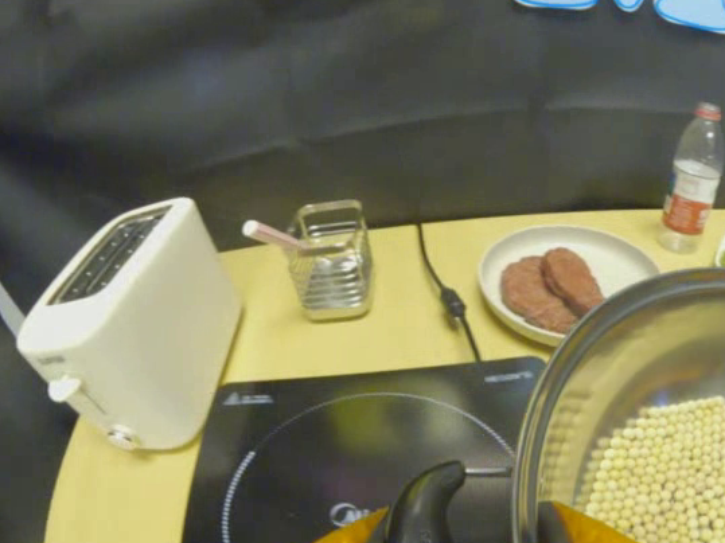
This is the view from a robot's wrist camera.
Question: How far into the scene is point (666, 163), counting from the camera? Tell me briefly.
Answer: Roughly 49.5 cm from the viewpoint.

Question: I'd like the distance from the camera to point (704, 355). Tell me briefly.
Answer: Its depth is about 17.8 cm.

Question: For this image, determine the depth of point (611, 460). Tell me briefly.
Answer: I'd say 16.4 cm.

Question: quick q: point (597, 229) farther from cam than point (166, 86)? Answer yes or no.
Answer: yes

